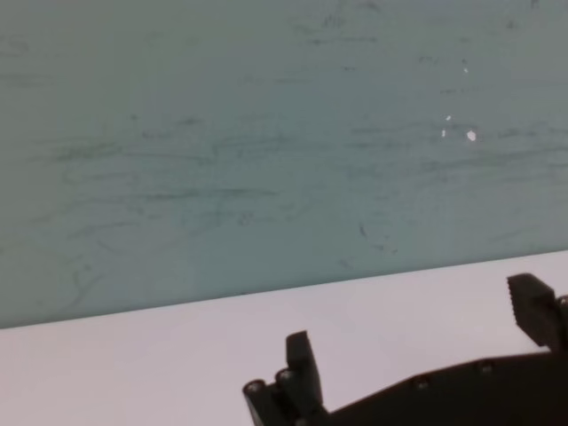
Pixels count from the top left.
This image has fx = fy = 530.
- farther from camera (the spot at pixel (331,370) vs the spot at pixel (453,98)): The spot at pixel (453,98).
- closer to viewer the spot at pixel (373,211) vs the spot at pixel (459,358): The spot at pixel (459,358).
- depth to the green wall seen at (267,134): 18.4 in.
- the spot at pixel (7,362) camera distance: 17.2 in.
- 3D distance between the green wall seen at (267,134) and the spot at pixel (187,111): 2.8 in.
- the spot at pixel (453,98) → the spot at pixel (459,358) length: 9.3 in.
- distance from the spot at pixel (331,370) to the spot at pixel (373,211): 7.2 in.
